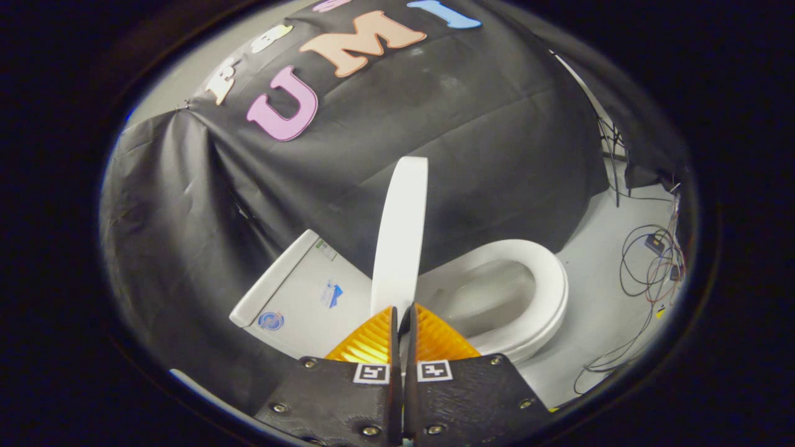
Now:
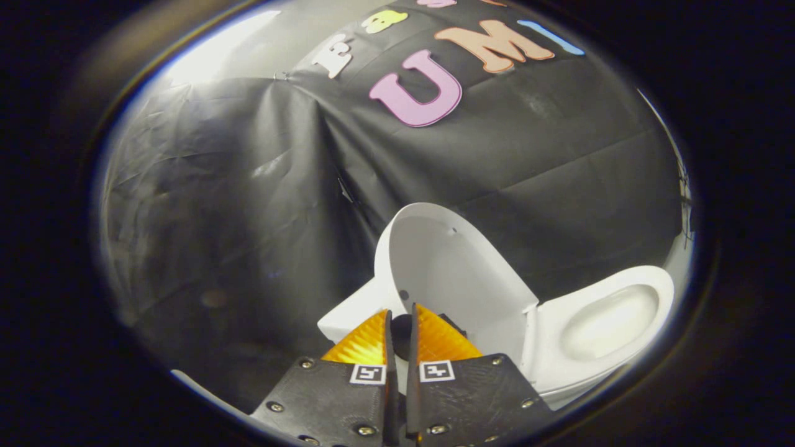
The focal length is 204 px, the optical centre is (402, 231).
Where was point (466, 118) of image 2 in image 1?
[324, 125]
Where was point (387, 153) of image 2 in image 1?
[266, 168]
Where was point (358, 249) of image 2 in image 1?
[261, 261]
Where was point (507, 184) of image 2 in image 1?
[364, 179]
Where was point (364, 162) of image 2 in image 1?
[249, 180]
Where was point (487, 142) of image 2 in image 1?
[341, 145]
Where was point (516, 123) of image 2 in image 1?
[365, 122]
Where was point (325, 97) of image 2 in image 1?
[216, 122]
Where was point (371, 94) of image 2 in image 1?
[248, 117]
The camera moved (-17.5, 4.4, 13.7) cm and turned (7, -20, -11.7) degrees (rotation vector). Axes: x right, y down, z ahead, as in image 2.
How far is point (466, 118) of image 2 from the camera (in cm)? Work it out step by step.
In image 1: (324, 125)
Lens distortion: too large to triangulate
Estimated depth ≈ 51.4 cm
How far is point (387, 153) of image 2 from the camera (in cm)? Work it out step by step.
In image 1: (266, 168)
Lens distortion: too large to triangulate
Estimated depth ≈ 69.0 cm
